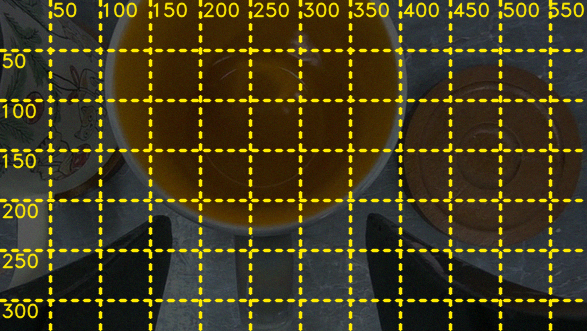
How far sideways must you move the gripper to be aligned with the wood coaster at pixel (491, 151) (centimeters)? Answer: Right 13.7 cm
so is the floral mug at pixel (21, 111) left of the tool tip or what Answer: Yep
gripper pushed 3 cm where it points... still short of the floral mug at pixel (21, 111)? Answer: Nope
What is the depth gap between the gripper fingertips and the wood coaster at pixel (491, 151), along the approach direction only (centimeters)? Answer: Approx. 8.0 cm
